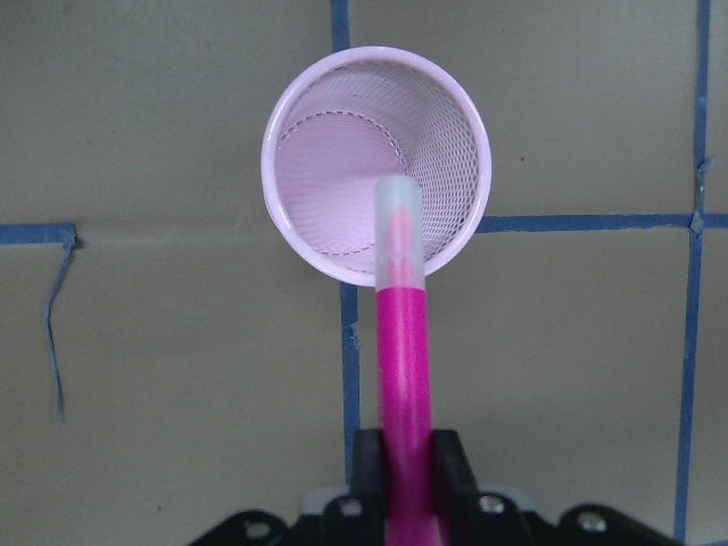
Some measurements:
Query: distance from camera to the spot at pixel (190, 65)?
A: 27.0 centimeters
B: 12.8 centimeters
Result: A: 27.0 centimeters
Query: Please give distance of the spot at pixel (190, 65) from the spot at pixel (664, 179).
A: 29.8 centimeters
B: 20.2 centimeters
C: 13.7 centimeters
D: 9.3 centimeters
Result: A: 29.8 centimeters
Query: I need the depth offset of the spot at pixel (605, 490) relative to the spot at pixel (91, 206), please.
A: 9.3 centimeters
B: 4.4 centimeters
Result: A: 9.3 centimeters
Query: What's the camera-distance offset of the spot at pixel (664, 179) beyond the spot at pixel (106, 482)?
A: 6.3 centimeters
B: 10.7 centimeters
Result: A: 6.3 centimeters
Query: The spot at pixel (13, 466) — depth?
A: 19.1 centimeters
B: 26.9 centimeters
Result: B: 26.9 centimeters
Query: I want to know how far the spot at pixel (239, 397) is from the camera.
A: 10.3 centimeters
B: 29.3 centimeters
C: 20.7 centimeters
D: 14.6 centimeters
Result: B: 29.3 centimeters
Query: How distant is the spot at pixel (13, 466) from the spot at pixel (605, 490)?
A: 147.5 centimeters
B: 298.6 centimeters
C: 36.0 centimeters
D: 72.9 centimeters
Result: C: 36.0 centimeters
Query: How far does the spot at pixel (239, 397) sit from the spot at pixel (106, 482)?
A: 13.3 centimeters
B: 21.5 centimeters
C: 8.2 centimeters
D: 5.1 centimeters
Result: C: 8.2 centimeters
